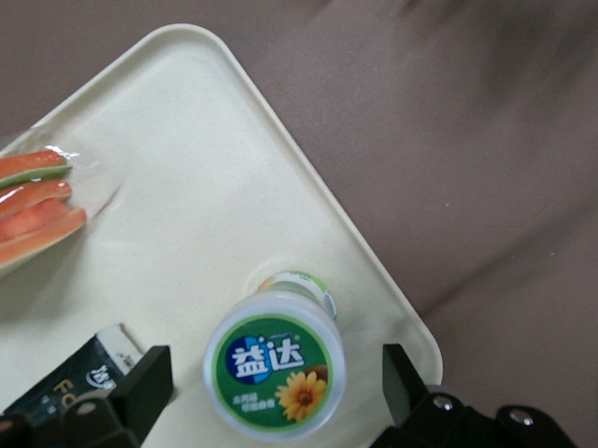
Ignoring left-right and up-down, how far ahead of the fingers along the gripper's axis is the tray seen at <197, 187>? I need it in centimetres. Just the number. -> 7.1
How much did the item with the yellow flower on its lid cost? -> Can't tell from the photo.
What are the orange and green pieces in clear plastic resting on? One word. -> Tray
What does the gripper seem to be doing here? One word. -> Grasping
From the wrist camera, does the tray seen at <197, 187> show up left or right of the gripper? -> left
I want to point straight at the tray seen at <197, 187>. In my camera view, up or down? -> up
